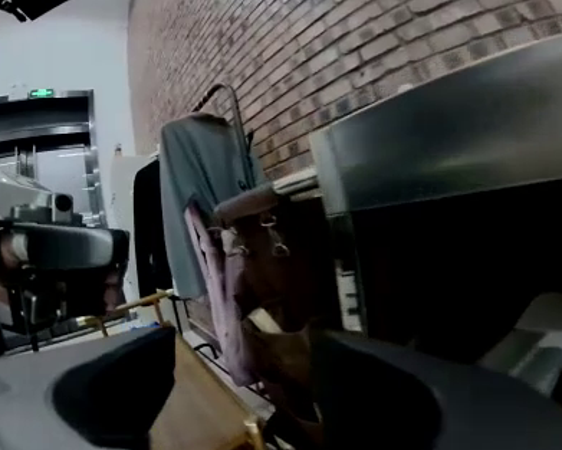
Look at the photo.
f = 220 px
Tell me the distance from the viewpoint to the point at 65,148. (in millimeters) 1817mm.
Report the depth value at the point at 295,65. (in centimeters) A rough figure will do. 69cm.
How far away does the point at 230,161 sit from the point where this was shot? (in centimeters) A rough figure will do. 76cm.
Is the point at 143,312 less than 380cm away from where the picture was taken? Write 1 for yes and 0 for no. 1
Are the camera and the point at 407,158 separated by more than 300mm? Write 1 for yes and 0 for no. 0
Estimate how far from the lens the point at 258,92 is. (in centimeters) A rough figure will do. 84cm.
